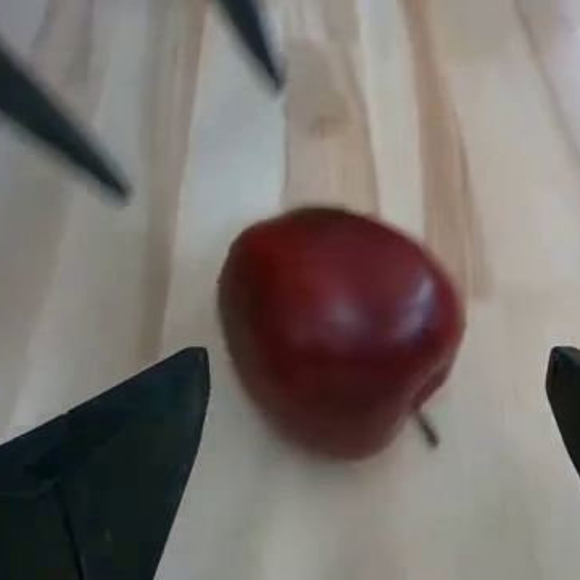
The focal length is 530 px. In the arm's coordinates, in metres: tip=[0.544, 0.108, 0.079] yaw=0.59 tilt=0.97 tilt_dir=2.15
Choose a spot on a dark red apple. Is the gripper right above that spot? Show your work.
Dark red apple: at (342, 321)
Going straight down, the gripper lands at: (378, 442)
Offset right in the picture ≈ -0.010 m
Offset up in the picture ≈ 0.021 m
Picture right, in the arm's axes = (cos(yaw), sin(yaw)) = (cos(0.59), sin(0.59)) = (0.831, 0.556)
Picture up, in the arm's axes = (-sin(yaw), cos(yaw)) = (-0.556, 0.831)
Move = offset right · picture right + offset up · picture up = -0.010 · (0.831, 0.556) + 0.021 · (-0.556, 0.831) = (-0.020, 0.012) m
Target = tip + move = (0.544, 0.108) + (-0.020, 0.012) = (0.524, 0.120) m
Distance to move = √((-0.020)² + 0.012²) = 0.023 m
Lined up (within 0.02 m)? 0.023 ≥ 0.02, so no
